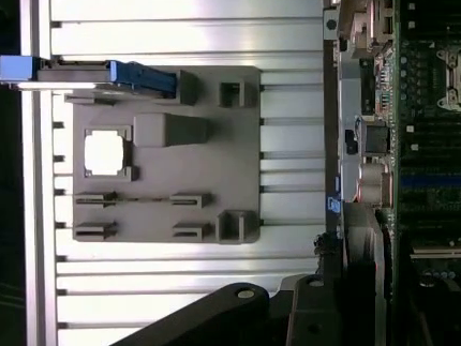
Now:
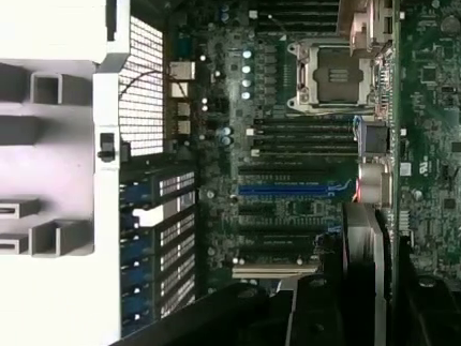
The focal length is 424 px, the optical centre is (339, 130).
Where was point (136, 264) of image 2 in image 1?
hidden
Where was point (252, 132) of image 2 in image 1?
[411, 129]
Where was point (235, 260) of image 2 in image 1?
hidden
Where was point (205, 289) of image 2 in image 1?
hidden
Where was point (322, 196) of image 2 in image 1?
out of view
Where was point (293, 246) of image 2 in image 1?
[443, 230]
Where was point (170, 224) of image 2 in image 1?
hidden
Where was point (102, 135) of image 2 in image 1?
[346, 132]
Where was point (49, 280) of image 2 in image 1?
[218, 264]
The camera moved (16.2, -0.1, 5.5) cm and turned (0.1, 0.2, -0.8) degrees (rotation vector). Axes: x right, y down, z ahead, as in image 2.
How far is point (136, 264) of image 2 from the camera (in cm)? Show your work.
Same point in image 1: hidden, so can't triangulate
Estimated depth ~ 31.5 cm
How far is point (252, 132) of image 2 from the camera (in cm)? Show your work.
Same point in image 1: (411, 129)
Lens distortion: small
Corrected for the turn = (411, 129) rotated by (-0.1, -0.2, 0.8) degrees = (409, 131)
Parallax in x = 409 - 252 = 157 px
Pixels from centre = 409 - 339 = 70 px
Depth = (focal length * move right - pixels from centre * move ahead) / parallax = (424 * 16.2 - 70 * 5.5) / 157 = (6868.8 - 385) / 157 = 6483.8 / 157 = 41.3 cm
